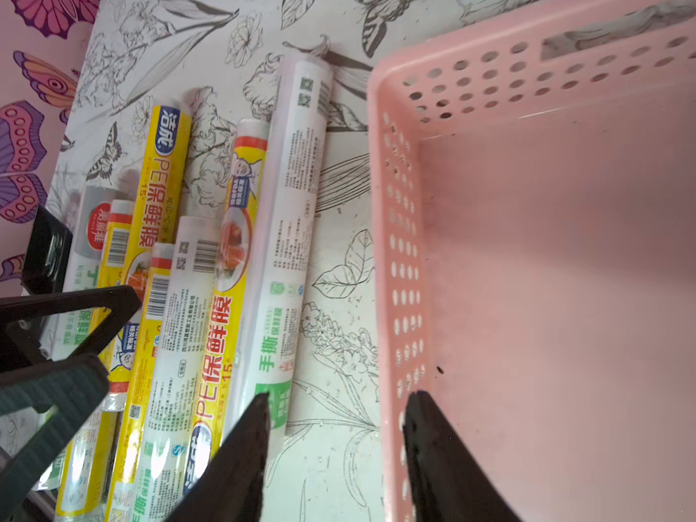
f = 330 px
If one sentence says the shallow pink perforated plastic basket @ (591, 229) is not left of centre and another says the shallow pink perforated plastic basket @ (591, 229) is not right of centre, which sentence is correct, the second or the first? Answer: The first
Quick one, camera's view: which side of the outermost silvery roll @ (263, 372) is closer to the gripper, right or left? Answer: Right
